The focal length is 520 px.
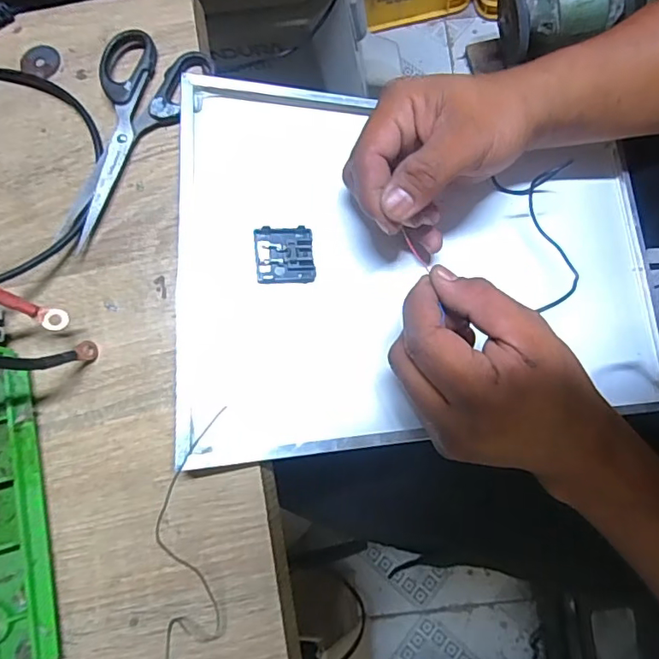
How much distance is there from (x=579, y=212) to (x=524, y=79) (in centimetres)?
14.0

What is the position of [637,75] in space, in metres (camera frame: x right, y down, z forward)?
(0.207, -0.171, 0.301)

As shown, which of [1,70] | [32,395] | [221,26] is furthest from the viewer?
[221,26]

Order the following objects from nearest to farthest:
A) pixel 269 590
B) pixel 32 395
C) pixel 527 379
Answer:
pixel 527 379
pixel 269 590
pixel 32 395

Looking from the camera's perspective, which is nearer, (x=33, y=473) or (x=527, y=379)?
(x=527, y=379)

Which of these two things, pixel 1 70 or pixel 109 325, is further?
pixel 1 70

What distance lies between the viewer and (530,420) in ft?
0.792

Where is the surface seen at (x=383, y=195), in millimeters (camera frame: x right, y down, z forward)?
(32, -76, 276)

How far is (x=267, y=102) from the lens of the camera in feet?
1.101

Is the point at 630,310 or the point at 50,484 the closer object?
the point at 50,484

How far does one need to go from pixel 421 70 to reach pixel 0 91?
3.172 ft

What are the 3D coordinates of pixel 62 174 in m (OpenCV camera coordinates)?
(-0.165, -0.102, 0.348)

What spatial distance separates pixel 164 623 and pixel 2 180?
0.279m

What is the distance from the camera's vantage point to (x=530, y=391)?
0.243 m

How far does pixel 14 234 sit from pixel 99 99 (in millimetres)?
101

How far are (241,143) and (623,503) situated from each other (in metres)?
0.312

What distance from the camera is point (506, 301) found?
26.2 centimetres

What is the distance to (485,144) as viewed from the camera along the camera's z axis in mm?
267

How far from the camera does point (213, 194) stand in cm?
33.4

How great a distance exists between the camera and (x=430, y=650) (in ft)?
3.162

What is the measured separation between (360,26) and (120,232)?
0.556 m

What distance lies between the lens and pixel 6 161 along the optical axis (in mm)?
354

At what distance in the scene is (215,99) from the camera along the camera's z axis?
1.078 feet
